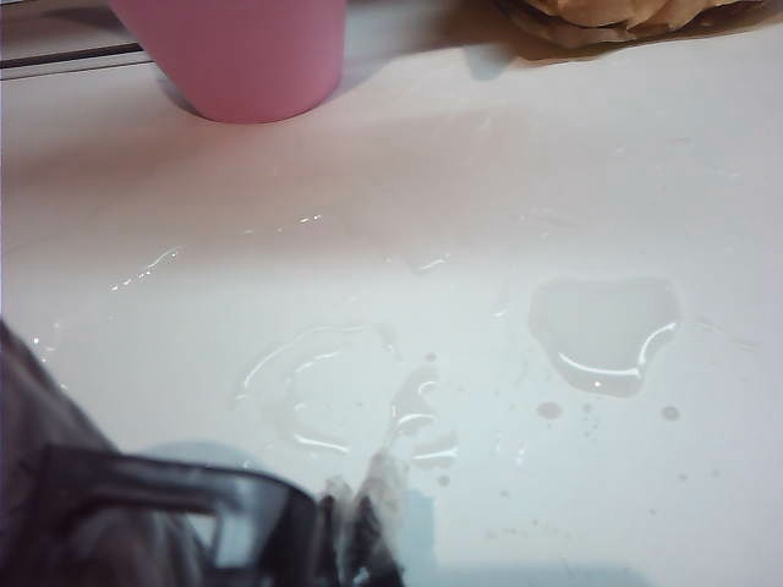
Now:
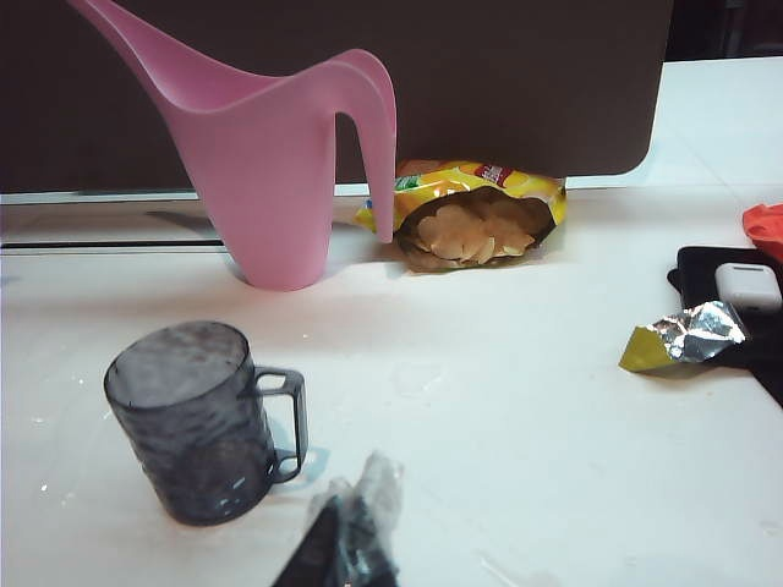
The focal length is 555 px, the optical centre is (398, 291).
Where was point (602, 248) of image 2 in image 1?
out of view
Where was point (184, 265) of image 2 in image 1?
[89, 92]
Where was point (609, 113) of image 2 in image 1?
out of view
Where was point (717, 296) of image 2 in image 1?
out of view
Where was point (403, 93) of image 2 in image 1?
out of view
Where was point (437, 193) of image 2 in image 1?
out of view
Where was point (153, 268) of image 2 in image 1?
[39, 102]
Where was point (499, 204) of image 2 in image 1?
out of view
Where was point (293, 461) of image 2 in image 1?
out of view
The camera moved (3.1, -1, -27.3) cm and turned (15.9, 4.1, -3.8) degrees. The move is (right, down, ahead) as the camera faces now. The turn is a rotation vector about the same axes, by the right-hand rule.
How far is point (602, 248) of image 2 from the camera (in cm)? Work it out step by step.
In image 1: out of view, so can't triangulate
Depth by eye ≈ 58.2 cm
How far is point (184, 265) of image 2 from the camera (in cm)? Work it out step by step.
In image 1: (89, 92)
Lens distortion: small
Without the rotation = (89, 92) rotated by (-15.9, -4.1, 3.8) degrees = (65, 229)
Disparity in x = 65 - 184 = -119 px
Pixels from centre = 65 - 398 = -333 px
Depth = (focal length × move right - pixels from centre × move ahead) / disparity = (555 × 3.1 - (-333) × (-27.3)) / (-119) = (1720.5 - 9090.9) / (-119) = -7370.4 / (-119) = 61.9 cm
